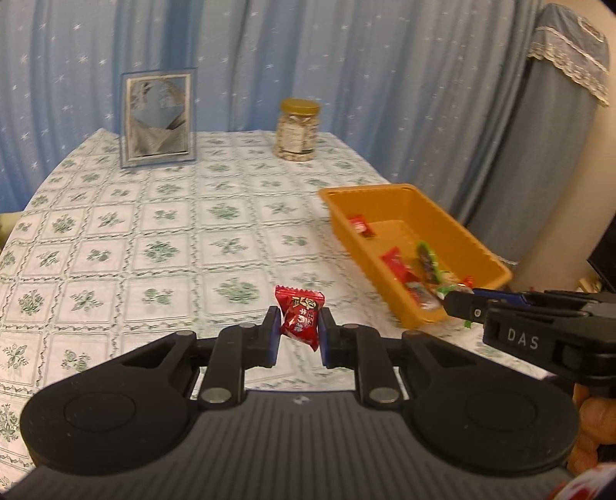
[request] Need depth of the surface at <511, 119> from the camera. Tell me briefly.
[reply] Seen from the camera, the surface at <511, 119> lies at a depth of 99.6 centimetres.
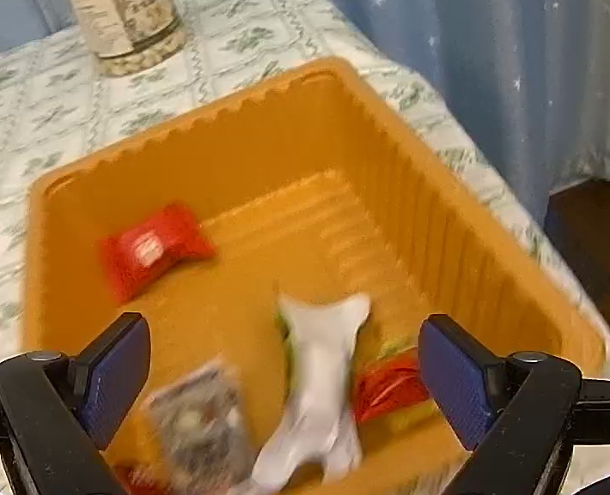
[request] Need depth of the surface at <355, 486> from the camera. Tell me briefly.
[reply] Seen from the camera, the surface at <355, 486> lies at a depth of 19.7 centimetres.
